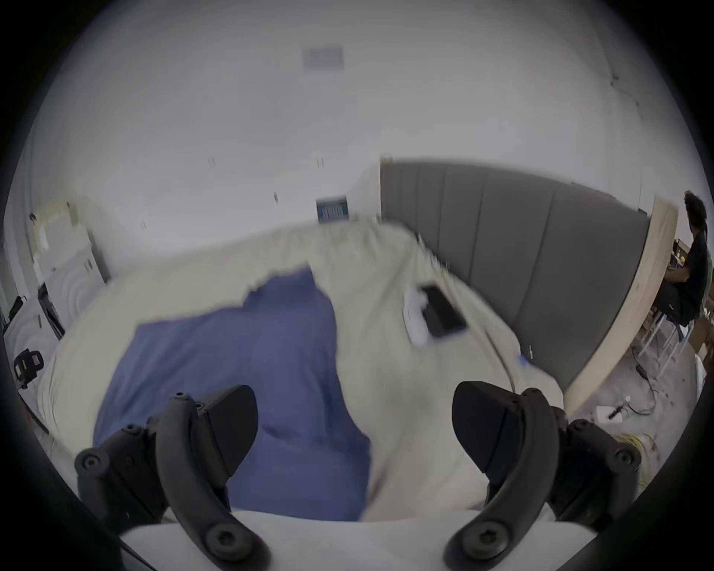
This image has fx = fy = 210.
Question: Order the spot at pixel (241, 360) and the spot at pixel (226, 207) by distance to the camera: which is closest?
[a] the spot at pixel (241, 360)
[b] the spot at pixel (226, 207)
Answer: a

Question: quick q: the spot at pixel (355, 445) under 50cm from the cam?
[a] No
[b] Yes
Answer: b

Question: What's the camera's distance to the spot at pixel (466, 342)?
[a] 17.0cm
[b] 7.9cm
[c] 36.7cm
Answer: c

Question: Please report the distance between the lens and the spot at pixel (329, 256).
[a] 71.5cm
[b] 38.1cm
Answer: a

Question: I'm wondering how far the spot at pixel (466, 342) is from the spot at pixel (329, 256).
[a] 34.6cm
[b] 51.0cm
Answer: b

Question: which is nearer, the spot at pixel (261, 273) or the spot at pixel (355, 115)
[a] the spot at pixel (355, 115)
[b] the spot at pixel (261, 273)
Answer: b

